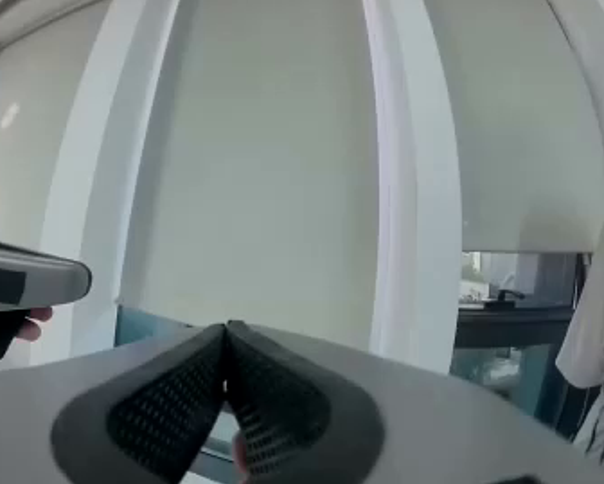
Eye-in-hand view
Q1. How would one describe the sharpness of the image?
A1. Soft and somewhat blurry

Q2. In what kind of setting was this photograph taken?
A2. It was taken indoors, facing tall windows with pale coverings drawn over most of the glass.

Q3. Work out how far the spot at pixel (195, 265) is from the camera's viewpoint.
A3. approx. 70.5cm

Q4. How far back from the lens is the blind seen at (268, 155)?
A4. approx. 70.8cm

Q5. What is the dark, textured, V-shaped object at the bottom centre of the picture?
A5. The gripper's jaws

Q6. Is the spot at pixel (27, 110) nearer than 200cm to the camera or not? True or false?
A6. true

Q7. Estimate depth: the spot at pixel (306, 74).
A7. approx. 71.1cm

